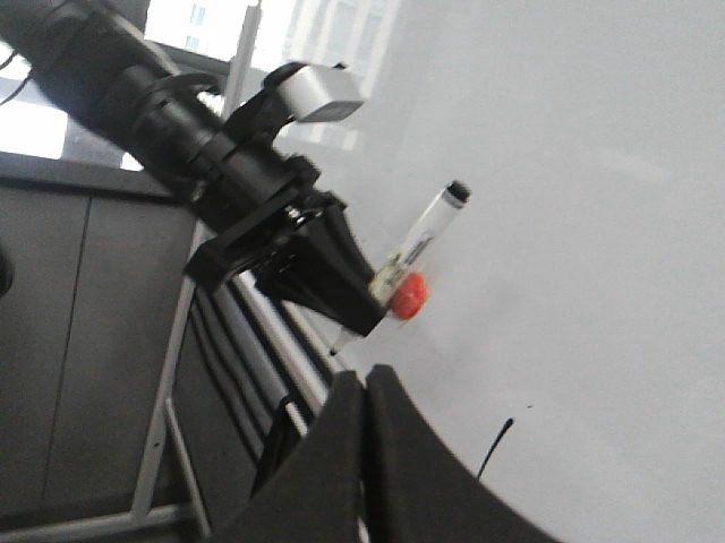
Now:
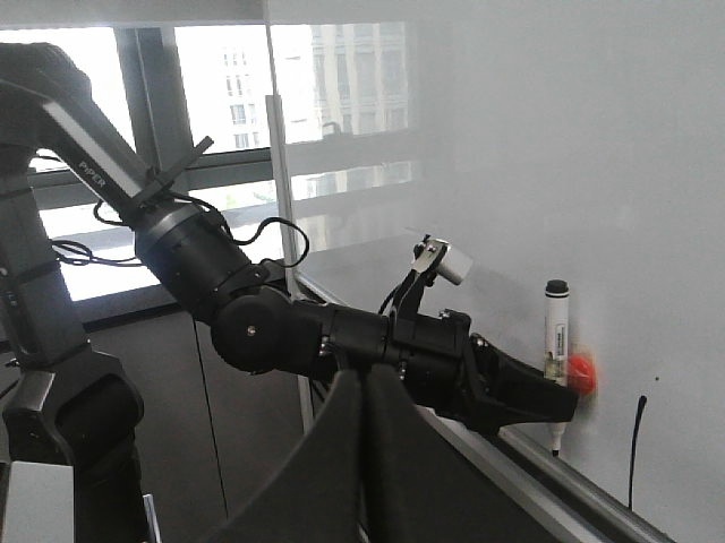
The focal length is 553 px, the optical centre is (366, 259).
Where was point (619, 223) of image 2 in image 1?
[550, 255]
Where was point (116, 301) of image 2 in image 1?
[6, 161]
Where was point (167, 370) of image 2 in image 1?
[39, 253]
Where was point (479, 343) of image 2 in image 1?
moved
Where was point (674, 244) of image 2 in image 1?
[592, 290]
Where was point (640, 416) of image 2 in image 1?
[501, 436]
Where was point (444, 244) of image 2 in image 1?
moved
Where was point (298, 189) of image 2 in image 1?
hidden
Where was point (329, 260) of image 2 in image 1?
hidden
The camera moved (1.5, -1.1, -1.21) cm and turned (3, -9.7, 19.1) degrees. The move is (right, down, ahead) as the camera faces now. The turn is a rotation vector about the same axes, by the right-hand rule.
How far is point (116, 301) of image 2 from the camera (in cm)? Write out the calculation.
In image 1: (6, 161)
Lens distortion: small
With the camera's turn undone = (6, 161) rotated by (-3, 9.7, -19.1) degrees = (120, 295)
Disparity in y = 295 − 301 = -6 px, too small to triangulate
Estimated depth ≈ 93.5 cm
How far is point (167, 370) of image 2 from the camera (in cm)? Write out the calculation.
In image 1: (39, 253)
Lens distortion: small
With the camera's turn undone = (39, 253) rotated by (-3, 9.7, -19.1) degrees = (171, 366)
Disparity in x = 171 − 167 = 4 px, too small to triangulate
Estimated depth ≈ 99.7 cm
